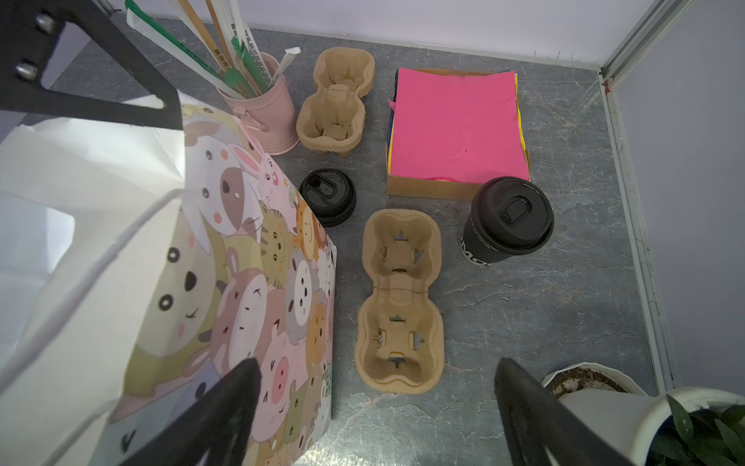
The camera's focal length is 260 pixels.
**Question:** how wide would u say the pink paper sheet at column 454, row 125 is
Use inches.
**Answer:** 7.8 inches

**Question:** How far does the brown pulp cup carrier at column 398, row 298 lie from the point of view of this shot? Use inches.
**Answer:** 13.1 inches

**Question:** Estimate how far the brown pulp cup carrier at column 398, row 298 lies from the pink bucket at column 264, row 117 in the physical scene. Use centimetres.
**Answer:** 31.3 centimetres

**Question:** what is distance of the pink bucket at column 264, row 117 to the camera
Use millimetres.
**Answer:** 392 millimetres

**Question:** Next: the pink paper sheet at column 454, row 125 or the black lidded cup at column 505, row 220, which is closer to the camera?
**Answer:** the black lidded cup

